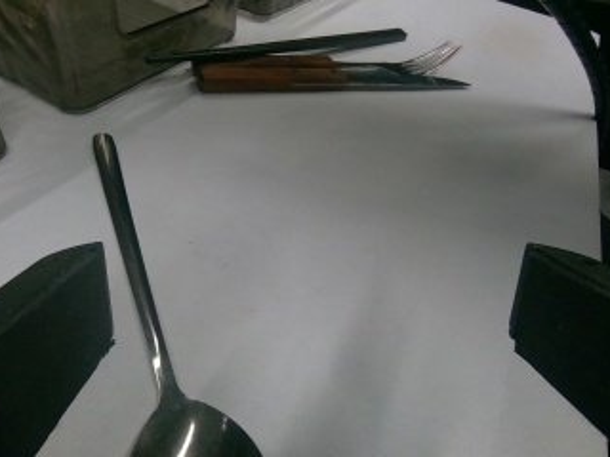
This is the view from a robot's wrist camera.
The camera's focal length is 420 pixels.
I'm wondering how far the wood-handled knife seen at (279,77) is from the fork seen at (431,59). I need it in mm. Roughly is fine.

approximately 155 mm

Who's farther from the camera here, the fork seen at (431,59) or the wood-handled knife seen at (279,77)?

the fork

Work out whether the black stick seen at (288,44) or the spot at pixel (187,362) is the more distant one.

the black stick seen at (288,44)

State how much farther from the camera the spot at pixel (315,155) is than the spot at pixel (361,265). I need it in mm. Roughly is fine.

approximately 46 mm

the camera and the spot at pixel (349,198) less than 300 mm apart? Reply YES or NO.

YES

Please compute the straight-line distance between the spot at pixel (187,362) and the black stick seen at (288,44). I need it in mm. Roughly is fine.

approximately 230 mm

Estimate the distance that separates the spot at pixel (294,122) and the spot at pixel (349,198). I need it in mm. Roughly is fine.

approximately 66 mm

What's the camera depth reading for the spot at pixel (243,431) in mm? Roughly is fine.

approximately 114 mm

